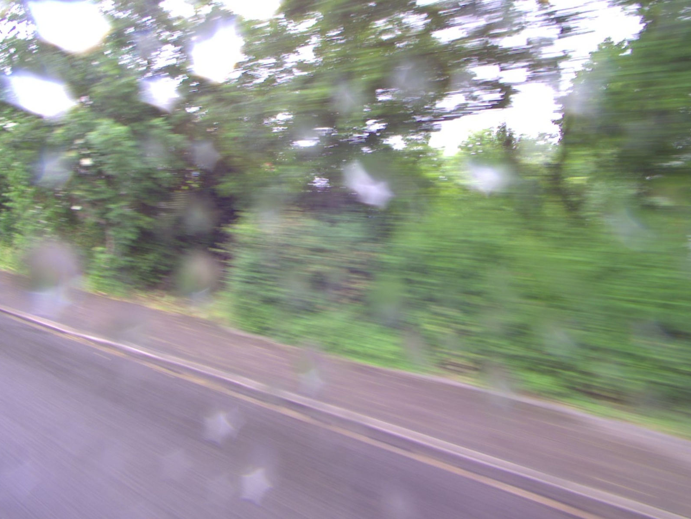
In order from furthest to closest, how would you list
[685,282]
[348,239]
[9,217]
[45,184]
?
1. [9,217]
2. [45,184]
3. [348,239]
4. [685,282]

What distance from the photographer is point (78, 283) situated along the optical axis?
35.2 feet

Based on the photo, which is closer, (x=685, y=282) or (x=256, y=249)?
(x=685, y=282)

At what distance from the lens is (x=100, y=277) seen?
10.7 m

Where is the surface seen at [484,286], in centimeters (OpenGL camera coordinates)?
(183, -35, -563)

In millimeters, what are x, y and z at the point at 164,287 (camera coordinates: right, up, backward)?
(-5273, -782, -12359)

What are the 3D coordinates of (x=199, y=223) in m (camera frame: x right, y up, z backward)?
(-4.62, 1.10, -13.49)

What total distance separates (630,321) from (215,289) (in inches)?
484

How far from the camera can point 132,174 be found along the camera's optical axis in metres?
10.1

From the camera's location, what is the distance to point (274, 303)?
284 inches

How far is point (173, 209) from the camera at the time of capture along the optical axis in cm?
1209

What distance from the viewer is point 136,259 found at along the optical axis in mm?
11261

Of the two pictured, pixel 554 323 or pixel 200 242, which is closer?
pixel 554 323

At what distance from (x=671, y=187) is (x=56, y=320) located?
899cm

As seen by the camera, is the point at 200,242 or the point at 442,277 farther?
the point at 200,242

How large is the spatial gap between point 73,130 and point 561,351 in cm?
1060

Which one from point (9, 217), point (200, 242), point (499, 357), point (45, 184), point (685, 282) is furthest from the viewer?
point (9, 217)

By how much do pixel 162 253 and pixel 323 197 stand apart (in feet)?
17.7

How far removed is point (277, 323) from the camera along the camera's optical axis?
714 cm

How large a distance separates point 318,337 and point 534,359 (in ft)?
10.3

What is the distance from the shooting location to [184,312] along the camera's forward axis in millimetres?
8829

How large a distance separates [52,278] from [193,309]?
4.67 metres

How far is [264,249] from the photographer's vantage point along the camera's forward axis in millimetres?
7261
